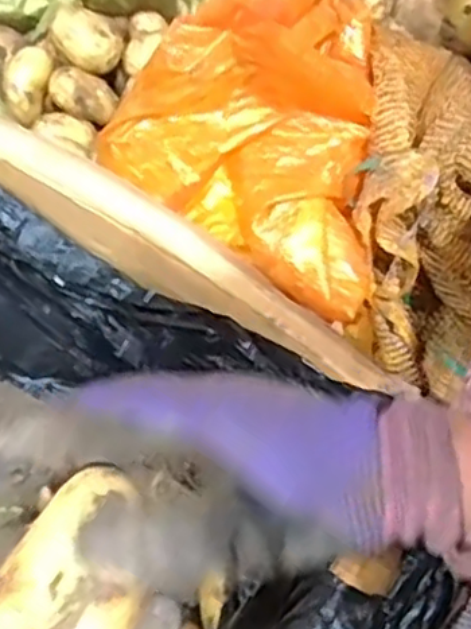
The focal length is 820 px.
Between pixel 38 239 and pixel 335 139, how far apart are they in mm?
232

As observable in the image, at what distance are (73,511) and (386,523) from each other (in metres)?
0.119

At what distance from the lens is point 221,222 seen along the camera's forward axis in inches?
25.73

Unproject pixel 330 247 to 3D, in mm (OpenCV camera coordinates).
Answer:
(71, -49, 603)

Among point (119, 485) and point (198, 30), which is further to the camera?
point (198, 30)

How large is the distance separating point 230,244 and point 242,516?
38.4 cm

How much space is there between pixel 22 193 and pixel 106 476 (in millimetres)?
290

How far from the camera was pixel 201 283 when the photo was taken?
50.3 centimetres

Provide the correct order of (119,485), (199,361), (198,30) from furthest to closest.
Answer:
(198,30), (199,361), (119,485)

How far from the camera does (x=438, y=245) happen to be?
25.32 inches

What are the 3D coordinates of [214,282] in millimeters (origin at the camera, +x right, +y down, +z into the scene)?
(-11, -19, 494)

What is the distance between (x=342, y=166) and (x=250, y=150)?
7.5 centimetres

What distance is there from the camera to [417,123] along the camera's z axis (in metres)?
0.648

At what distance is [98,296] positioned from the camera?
0.564 meters

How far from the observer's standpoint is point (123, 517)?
1.046 ft

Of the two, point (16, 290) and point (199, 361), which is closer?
point (199, 361)

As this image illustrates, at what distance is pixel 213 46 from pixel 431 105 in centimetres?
17.6

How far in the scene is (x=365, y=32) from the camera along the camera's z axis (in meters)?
0.670

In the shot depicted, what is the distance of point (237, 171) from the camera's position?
0.634 meters

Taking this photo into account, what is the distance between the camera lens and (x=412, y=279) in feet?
2.129

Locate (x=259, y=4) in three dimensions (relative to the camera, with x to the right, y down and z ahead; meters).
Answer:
(0.017, -0.206, 0.558)

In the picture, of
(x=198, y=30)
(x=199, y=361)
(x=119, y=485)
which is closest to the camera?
(x=119, y=485)
